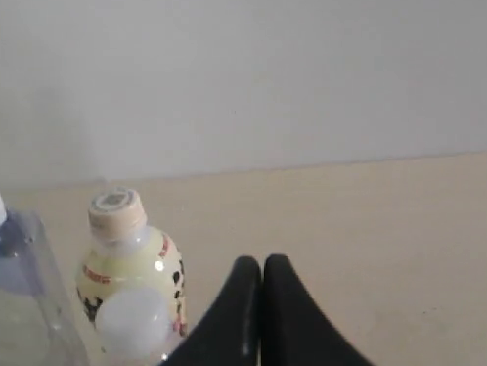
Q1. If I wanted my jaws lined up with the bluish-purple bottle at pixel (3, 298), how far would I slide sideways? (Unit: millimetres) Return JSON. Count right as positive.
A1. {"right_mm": -147}

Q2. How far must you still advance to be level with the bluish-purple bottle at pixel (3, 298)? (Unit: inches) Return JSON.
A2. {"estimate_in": 5.2}

